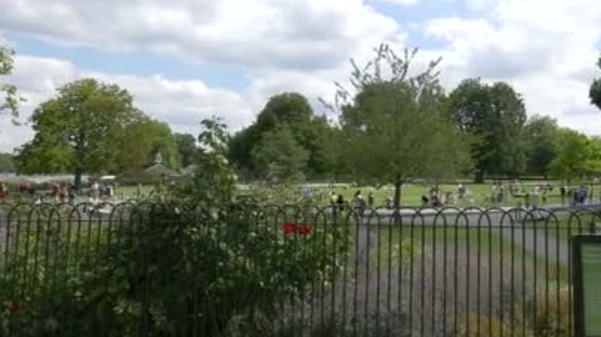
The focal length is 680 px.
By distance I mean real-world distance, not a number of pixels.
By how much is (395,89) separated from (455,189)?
30654mm

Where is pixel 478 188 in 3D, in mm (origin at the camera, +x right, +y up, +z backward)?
(17974, -2027, -68028)

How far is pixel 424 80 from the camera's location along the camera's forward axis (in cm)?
2862

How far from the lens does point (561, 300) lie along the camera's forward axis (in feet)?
23.6

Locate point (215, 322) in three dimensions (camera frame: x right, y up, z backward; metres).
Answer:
(-0.86, -1.57, -7.12)

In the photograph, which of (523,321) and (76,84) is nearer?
(523,321)

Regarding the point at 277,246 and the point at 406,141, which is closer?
the point at 277,246

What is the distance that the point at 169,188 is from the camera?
7.40 metres

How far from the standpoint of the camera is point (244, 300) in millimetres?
7128

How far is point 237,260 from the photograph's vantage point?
7.10 meters

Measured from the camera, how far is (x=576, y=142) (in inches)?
2645

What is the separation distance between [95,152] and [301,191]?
53.4m

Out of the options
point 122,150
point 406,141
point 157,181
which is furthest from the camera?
point 122,150

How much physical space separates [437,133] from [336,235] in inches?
800

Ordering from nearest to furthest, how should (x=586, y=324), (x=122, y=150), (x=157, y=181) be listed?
(x=586, y=324) < (x=157, y=181) < (x=122, y=150)

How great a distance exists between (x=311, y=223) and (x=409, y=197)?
145ft

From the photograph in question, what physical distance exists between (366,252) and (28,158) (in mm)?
56816

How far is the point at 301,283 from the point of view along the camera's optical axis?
7.36 meters

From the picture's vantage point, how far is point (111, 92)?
210ft

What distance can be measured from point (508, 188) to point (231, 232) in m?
55.7

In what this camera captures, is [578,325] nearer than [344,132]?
Yes

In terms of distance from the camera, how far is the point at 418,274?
943cm

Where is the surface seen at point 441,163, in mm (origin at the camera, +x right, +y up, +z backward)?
(5695, 205, -27255)
